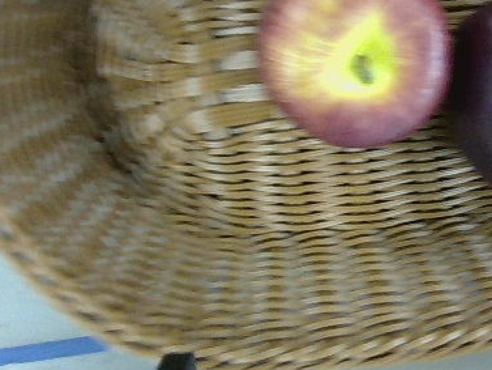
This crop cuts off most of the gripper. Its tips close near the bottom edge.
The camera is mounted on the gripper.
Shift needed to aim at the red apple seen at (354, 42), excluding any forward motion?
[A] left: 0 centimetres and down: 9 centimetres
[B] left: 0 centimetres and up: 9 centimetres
[B] left: 0 centimetres and up: 9 centimetres
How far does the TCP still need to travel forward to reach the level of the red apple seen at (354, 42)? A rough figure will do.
7 centimetres
